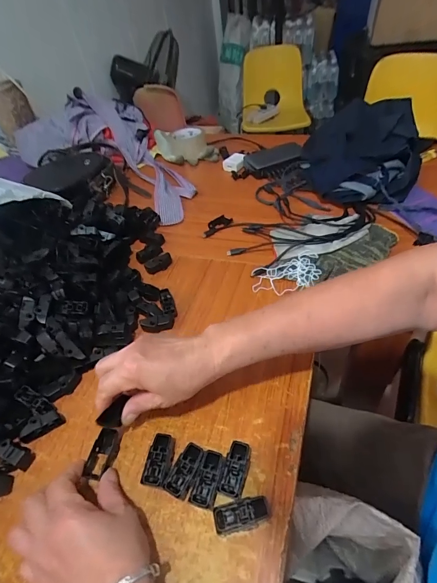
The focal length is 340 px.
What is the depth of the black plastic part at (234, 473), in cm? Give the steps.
Endpoints: (242, 442), (228, 496)
Physical size ≈ 5.6 cm
Apparent size = √((242 - 228)² + (496 - 442)²) = 56 px
Depth = focal length · physical size / apparent size = 340 · 5.6 / 56 = 34.0 cm
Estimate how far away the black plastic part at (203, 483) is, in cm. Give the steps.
Endpoints: (215, 451), (199, 507)
Physical size ≈ 5.7 cm
Apparent size = √((215 - 199)² + (507 - 451)²) = 58 px
Depth = focal length · physical size / apparent size = 340 · 5.7 / 58 = 33.4 cm
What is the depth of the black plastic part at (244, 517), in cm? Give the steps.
Endpoints: (214, 522), (269, 509)
Physical size ≈ 5.2 cm
Apparent size = √((269 - 214)² + (522 - 509)²) = 57 px
Depth = focal length · physical size / apparent size = 340 · 5.2 / 57 = 31.0 cm
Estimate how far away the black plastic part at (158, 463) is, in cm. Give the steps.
Endpoints: (167, 434), (151, 486)
Physical size ≈ 5.6 cm
Apparent size = √((167 - 151)² + (486 - 434)²) = 54 px
Depth = focal length · physical size / apparent size = 340 · 5.6 / 54 = 35.3 cm
